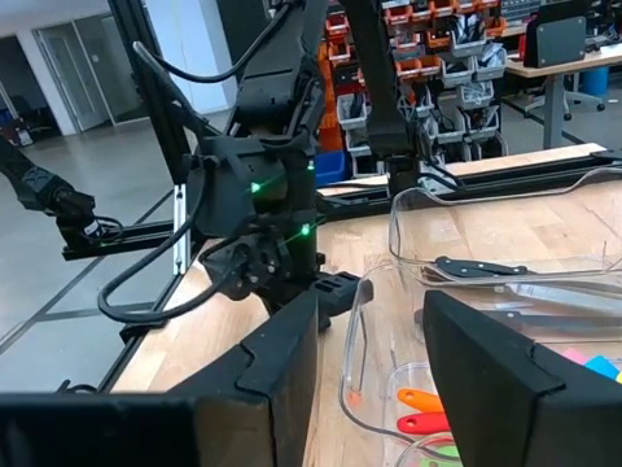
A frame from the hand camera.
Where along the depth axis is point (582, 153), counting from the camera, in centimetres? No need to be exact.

About 74 cm

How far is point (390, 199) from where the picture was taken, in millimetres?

About 704 mm

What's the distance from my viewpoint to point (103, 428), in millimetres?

About 34 mm

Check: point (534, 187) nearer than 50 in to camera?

Yep

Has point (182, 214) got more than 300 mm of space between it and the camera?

Yep

